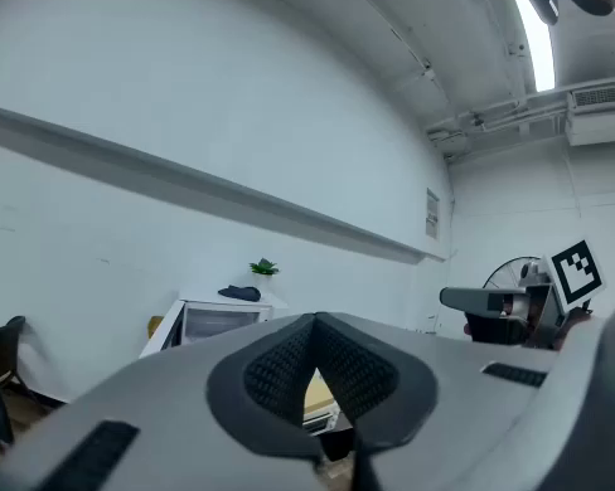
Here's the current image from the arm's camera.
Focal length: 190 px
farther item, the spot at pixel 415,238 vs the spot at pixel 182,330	spot at pixel 415,238
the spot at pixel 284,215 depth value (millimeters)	1136
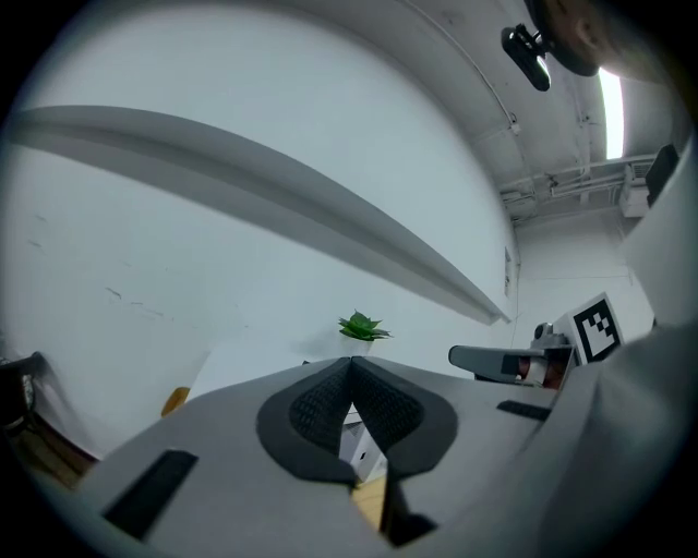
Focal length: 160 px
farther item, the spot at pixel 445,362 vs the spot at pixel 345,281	spot at pixel 445,362
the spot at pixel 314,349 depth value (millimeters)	530
